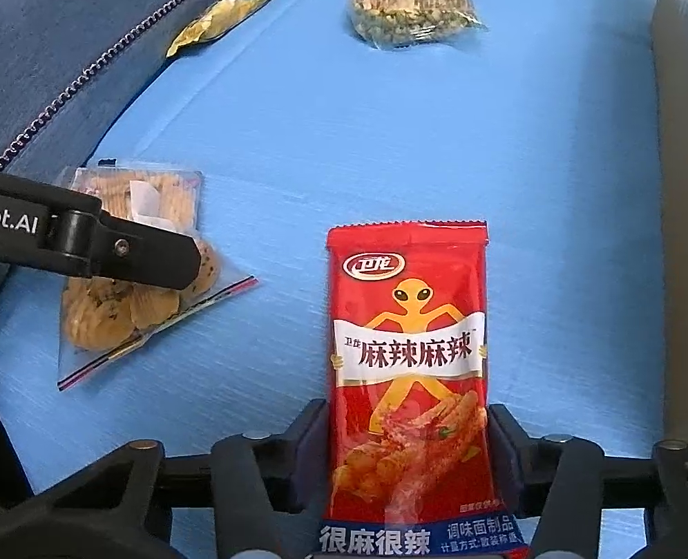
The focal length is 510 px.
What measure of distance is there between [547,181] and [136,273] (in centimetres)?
18.2

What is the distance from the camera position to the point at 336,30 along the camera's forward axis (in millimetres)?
330

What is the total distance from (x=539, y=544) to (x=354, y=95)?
0.263 meters

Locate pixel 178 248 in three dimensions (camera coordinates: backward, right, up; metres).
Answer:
(-0.173, -0.058, 0.011)

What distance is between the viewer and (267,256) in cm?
21.9

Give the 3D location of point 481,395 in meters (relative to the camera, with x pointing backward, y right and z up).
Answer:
(-0.140, 0.039, -0.033)

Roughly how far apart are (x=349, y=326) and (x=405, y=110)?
0.515ft

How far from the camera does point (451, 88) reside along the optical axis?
0.903 feet

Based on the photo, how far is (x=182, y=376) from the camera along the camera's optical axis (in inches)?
7.54

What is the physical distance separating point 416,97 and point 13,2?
0.781 ft

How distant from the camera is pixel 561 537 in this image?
0.059m

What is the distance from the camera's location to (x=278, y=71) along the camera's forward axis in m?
0.305

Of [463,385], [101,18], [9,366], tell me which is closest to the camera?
[463,385]

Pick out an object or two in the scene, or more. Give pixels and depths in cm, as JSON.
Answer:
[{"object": "red spicy packet", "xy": [407, 354], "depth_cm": 14.8}]

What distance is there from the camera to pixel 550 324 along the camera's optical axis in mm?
184

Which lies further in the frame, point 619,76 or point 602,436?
point 619,76

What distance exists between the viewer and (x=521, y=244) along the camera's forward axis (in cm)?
20.7

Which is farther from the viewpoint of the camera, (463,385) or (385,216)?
(385,216)
